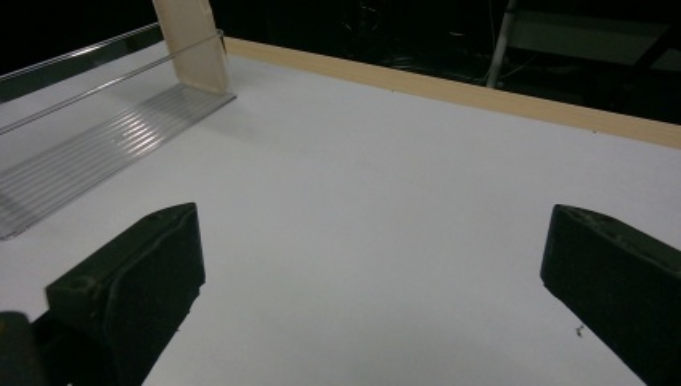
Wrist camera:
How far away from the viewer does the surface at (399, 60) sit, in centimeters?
191.4 cm
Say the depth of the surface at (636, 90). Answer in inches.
31.3 in
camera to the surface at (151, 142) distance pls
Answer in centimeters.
34.2 cm
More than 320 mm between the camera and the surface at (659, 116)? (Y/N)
Y
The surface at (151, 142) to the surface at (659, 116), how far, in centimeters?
94.3 cm
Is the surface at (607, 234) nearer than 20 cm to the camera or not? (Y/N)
Y
